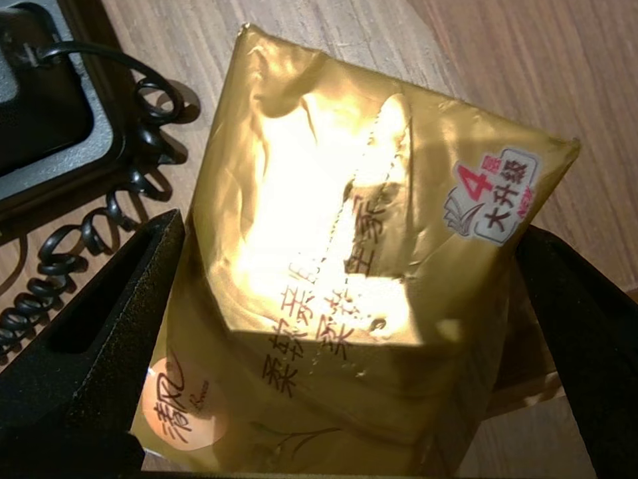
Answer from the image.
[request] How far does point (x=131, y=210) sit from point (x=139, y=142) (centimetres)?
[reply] 3.4 cm
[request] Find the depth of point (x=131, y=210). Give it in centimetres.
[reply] 19.4 cm
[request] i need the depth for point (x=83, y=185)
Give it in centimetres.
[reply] 18.7 cm
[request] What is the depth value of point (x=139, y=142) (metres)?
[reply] 0.177 m
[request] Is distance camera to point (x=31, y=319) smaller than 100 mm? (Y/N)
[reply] N
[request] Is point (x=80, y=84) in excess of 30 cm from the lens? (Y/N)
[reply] N
